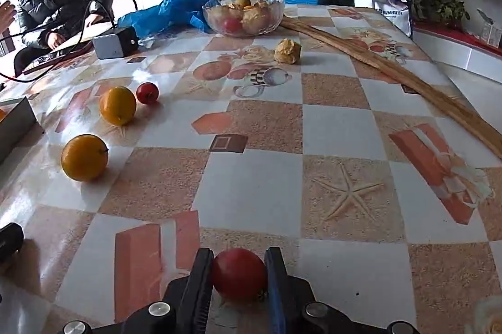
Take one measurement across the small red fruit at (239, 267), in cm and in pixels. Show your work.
True span ~ 2.4 cm
Endpoints: (239, 247), (239, 304)
Apparent span = 304 - 247 = 57 px
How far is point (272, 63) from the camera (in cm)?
29.6
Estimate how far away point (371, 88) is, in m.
0.248
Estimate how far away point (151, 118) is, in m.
0.235
